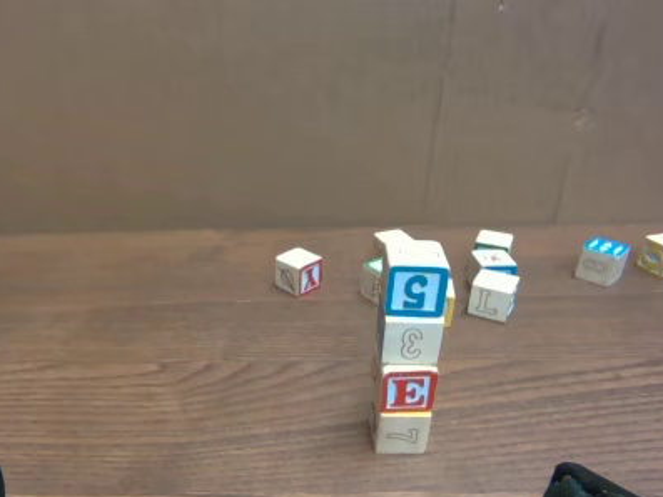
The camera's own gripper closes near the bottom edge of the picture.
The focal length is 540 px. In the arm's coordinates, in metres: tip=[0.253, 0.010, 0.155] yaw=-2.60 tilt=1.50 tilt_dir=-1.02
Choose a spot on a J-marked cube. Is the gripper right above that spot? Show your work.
J-marked cube: pixel (301, 272)
Where the gripper would land: below the picture
Offset right in the picture: about 0.037 m
Offset up in the picture: about 0.355 m
Picture right, in the arm's axes = (cos(yaw), sin(yaw)) = (cos(-2.60), sin(-2.60)) = (-0.857, -0.516)
Picture up, in the arm's axes = (-sin(yaw), cos(yaw)) = (0.516, -0.857)
Move = offset right * picture right + offset up * picture up = 0.037 * (-0.857, -0.516) + 0.355 * (0.516, -0.857) = (0.151, -0.323) m
Goal = tip + move = (0.253, 0.010) + (0.151, -0.323) = (0.404, -0.313) m
Distance to move = sqrt(0.151^2 + (-0.323)^2) = 0.357 m
Lined up (within 0.02 m)? 0.357 >= 0.02, so no
